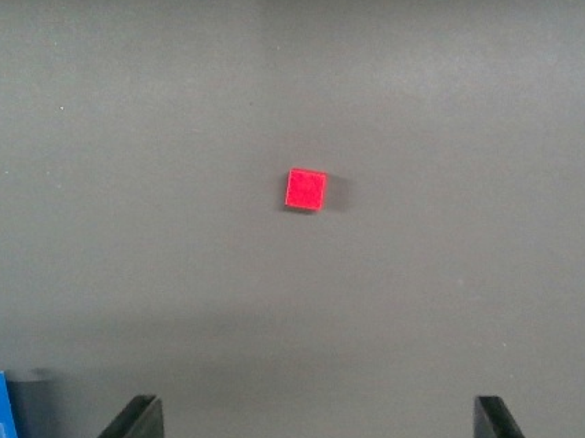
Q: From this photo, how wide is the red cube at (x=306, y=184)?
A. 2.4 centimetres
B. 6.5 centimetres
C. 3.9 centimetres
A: C
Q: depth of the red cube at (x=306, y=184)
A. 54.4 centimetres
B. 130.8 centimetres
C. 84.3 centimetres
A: A
